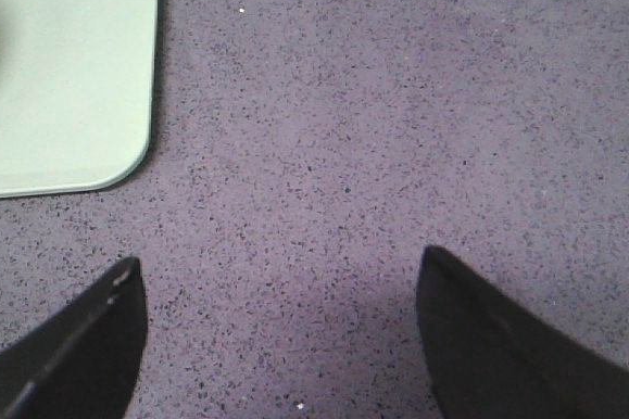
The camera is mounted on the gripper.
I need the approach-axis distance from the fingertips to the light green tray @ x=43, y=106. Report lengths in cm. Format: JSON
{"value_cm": 25.0}
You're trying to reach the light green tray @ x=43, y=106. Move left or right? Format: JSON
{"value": "left"}
